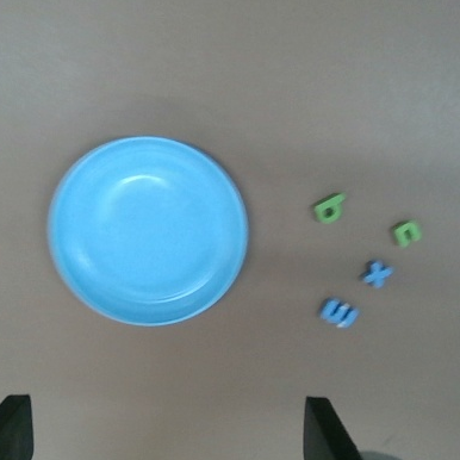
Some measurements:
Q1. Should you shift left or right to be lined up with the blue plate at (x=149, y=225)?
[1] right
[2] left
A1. 2

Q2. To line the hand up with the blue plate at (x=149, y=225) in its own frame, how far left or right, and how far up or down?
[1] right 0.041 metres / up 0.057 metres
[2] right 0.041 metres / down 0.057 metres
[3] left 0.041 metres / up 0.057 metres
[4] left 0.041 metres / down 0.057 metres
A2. 3

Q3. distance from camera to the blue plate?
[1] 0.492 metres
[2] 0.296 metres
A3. 1

